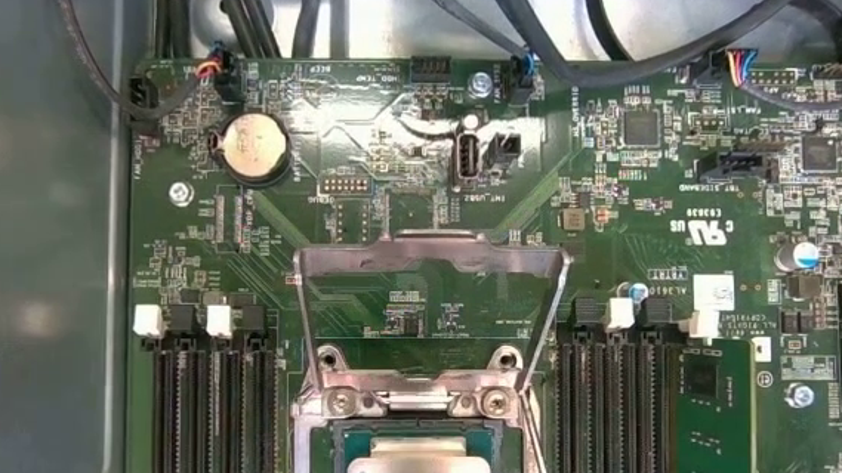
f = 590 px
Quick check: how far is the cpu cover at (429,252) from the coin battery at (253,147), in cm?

They're about 8.1 centimeters apart.

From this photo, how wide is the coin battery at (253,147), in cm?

2.4 centimeters or so.

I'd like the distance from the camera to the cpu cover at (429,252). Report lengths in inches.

Roughly 5.0 inches.

